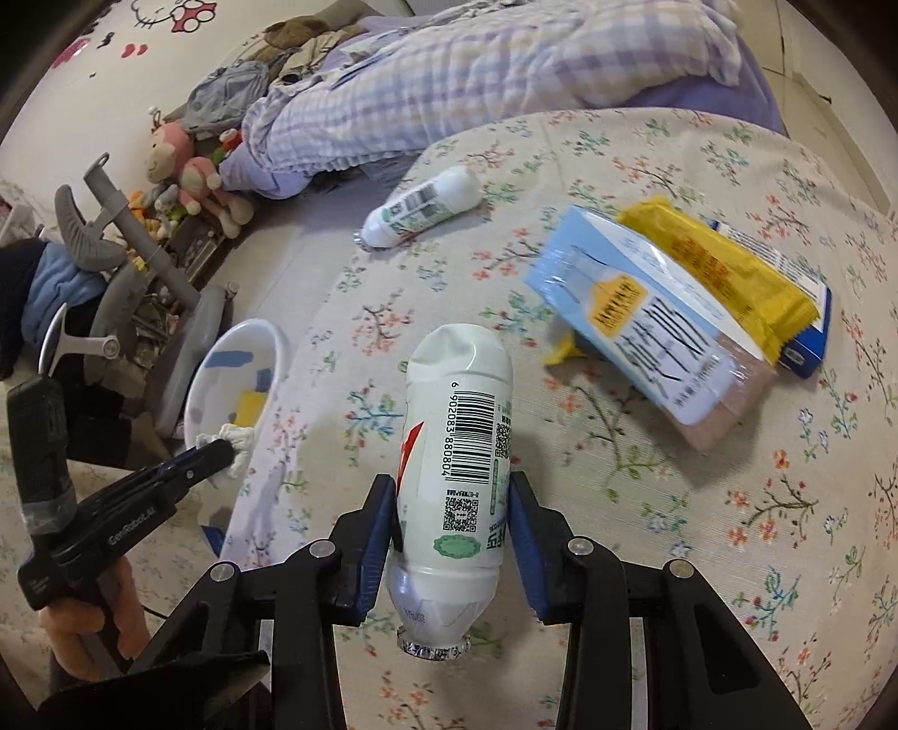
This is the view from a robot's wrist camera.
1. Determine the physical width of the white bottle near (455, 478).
0.035 metres, roughly.
